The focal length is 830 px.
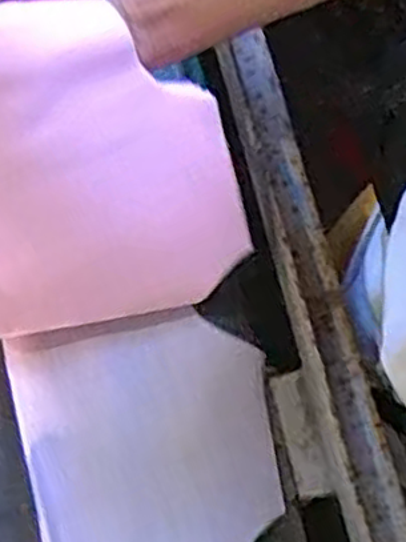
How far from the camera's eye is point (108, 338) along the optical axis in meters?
0.527

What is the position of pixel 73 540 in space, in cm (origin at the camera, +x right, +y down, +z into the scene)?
(-7.6, 15.7, 47.9)

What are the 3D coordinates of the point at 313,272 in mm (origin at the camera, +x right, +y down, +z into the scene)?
(74, 1, 565)

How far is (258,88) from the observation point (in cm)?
60.9

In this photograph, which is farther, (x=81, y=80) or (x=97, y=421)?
(x=97, y=421)

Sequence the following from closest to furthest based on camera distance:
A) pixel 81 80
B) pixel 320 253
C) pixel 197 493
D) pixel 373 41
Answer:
pixel 81 80 < pixel 197 493 < pixel 320 253 < pixel 373 41

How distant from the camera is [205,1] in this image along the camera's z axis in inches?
19.04

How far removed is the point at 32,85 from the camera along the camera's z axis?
1.429ft

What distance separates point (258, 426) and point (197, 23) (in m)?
0.247

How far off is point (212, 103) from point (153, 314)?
14.0 cm

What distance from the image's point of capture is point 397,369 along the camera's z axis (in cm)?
46.9

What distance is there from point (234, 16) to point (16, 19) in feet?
0.439

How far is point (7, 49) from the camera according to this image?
1.403ft

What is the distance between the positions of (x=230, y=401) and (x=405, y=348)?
0.387 feet

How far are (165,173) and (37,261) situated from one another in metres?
0.091

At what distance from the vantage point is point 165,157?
48.4 cm

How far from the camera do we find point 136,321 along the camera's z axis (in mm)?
532

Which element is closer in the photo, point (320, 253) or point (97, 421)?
point (97, 421)

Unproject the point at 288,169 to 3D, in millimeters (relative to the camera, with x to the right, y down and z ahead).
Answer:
(60, -71, 587)

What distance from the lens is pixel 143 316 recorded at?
0.533 m

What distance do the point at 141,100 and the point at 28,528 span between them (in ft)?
0.859

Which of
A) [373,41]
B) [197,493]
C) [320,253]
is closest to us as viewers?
[197,493]

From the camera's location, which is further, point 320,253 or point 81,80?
point 320,253
